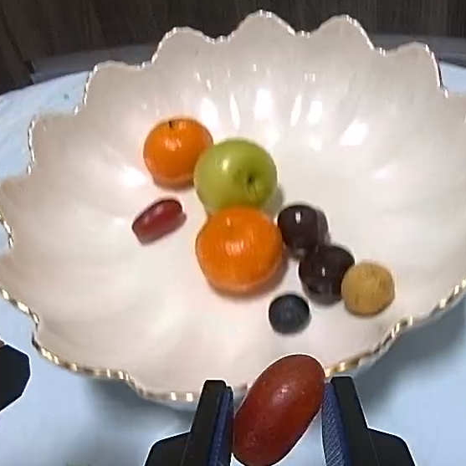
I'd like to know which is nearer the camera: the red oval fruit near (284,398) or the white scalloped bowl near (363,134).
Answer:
Pretty sure it's the red oval fruit.
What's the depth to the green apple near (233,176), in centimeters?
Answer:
28.9 cm or so.
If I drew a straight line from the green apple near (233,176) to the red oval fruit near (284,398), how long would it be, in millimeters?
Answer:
Roughly 190 mm in a straight line.
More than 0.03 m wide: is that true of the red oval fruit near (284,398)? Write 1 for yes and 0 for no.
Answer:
0
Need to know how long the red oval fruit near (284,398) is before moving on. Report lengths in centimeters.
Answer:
My estimate is 3.2 cm.
